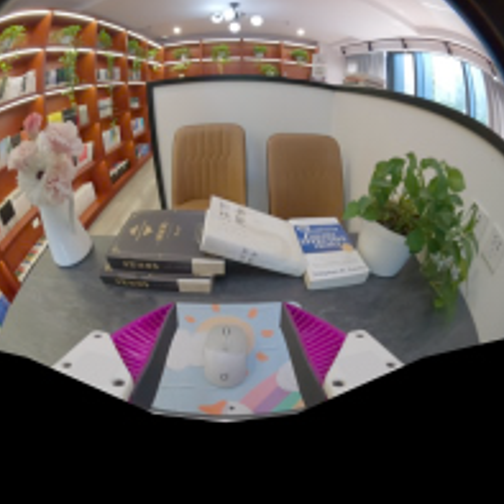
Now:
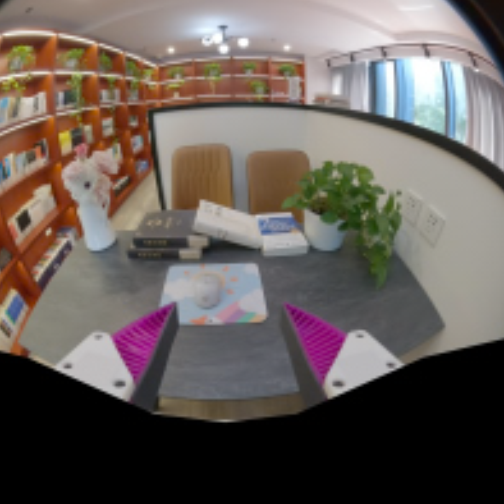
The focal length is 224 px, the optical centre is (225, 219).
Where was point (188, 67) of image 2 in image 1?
[194, 49]
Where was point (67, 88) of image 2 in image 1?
[60, 65]
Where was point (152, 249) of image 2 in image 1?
[135, 275]
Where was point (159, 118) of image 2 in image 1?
[160, 93]
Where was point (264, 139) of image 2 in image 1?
[284, 121]
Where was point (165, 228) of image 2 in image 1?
[155, 242]
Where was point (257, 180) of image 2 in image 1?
[279, 169]
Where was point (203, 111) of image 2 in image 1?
[212, 85]
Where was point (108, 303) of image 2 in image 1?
hidden
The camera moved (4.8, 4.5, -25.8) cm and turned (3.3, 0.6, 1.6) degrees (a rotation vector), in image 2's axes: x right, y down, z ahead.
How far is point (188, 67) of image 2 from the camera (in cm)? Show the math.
Same point in image 1: (194, 49)
Lens distortion: too large to triangulate
Depth by eye ~ 393.1 cm
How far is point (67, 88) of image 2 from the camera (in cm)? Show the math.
Same point in image 1: (60, 65)
Lens distortion: too large to triangulate
Depth by eye ~ 155.6 cm
